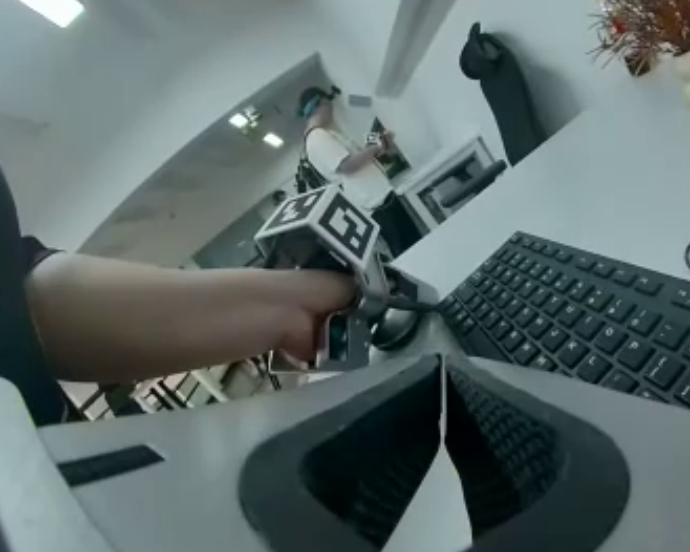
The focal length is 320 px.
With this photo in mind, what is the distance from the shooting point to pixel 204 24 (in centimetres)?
244.4

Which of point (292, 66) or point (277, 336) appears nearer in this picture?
point (277, 336)

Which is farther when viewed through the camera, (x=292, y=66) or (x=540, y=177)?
(x=292, y=66)

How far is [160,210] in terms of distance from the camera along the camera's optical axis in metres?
4.15

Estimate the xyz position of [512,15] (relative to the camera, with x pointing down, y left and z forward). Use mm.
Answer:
(-864, -508, 725)

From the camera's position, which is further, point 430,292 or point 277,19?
point 277,19

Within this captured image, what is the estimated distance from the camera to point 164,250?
14.034 feet

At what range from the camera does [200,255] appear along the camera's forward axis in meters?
4.32

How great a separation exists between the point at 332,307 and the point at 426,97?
7.010 feet

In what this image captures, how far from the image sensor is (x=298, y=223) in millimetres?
266

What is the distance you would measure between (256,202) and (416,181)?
2892mm

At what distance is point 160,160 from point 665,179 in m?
3.39

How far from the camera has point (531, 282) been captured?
0.760 feet

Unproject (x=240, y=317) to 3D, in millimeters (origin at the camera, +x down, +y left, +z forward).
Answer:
(32, 79, 249)

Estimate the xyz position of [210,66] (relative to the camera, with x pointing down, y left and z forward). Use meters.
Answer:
(-1.792, 1.335, 2.547)

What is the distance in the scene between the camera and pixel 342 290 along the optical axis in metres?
0.28

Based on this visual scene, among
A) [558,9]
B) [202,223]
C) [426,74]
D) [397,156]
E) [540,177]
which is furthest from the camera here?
[202,223]

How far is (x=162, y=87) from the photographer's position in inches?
102.29

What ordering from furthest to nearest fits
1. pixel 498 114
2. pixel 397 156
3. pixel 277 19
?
1. pixel 397 156
2. pixel 277 19
3. pixel 498 114

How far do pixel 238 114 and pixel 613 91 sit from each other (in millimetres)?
3090

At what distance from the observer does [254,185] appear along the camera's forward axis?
4.11 metres

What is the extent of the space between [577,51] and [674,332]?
975 mm

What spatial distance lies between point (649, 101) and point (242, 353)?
2.211 ft
